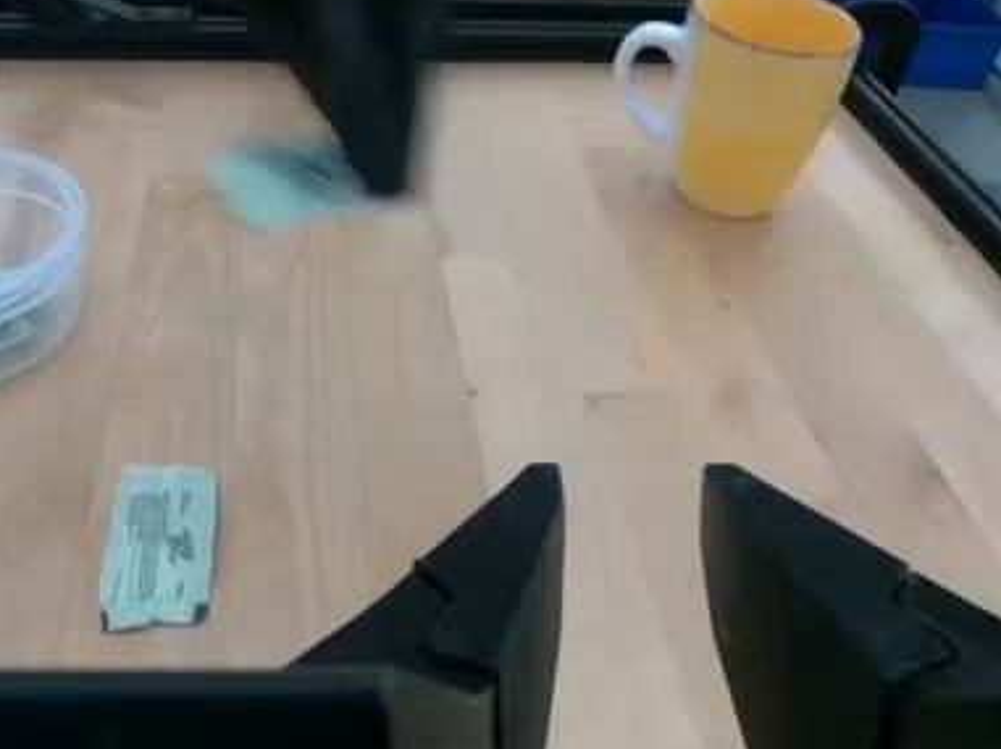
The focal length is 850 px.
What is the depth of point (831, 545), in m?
0.08
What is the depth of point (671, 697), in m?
0.27
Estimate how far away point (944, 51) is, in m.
2.43
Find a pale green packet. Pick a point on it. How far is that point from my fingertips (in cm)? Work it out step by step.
Where the fingertips would meet: pixel (627, 496), depth ≈ 10.9 cm
Pale green packet: pixel (164, 508), depth ≈ 28.7 cm
Forward = object depth − fingertip depth = 28.7 − 10.9 = 17.8 cm
Right of the fingertips ≈ -14.0 cm
Down from the fingertips ≈ 3.5 cm
Straight-line distance = √(forward² + right² + down²) = √(17.8² + (-14.0)² + 3.5²) = 22.9 cm
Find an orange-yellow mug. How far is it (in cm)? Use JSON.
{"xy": [760, 48], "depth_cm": 38.7}
